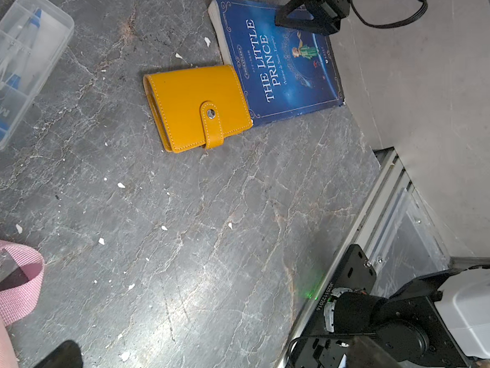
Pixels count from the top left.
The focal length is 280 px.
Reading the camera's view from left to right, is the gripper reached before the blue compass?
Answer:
No.
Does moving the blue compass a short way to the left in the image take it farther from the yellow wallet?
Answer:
Yes.
